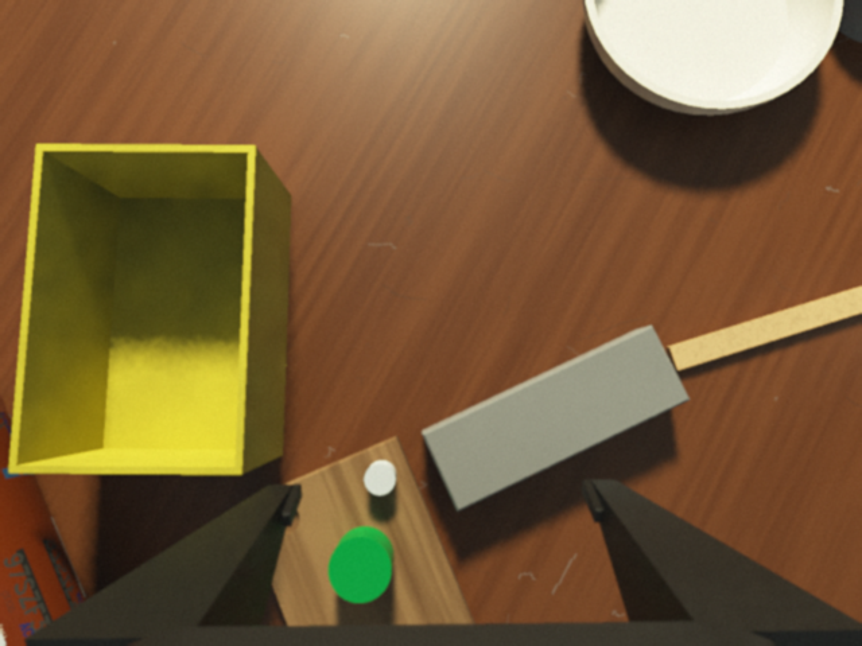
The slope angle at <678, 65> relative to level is 0 deg.
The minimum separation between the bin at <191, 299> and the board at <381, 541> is 1cm.
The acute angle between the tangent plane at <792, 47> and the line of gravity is 37 deg.
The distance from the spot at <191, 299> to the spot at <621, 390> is 18cm.
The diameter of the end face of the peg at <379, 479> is 1cm.
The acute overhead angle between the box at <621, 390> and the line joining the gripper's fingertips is 24 deg.
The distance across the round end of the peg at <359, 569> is 2cm.
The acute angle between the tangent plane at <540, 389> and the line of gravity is 89 deg.
